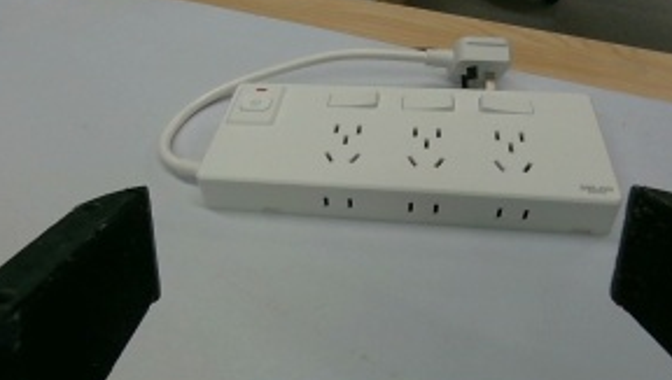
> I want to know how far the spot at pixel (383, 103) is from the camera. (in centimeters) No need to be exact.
Roughly 30 centimeters from the viewpoint.
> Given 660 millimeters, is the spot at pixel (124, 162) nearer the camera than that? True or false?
True
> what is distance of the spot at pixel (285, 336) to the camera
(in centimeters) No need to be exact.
Roughly 23 centimeters from the viewpoint.
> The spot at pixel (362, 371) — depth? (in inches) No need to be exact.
Depth: 8 inches.
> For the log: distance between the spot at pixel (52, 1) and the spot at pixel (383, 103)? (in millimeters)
It's about 386 millimeters.
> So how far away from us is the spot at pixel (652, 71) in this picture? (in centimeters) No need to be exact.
I'd say 38 centimeters.
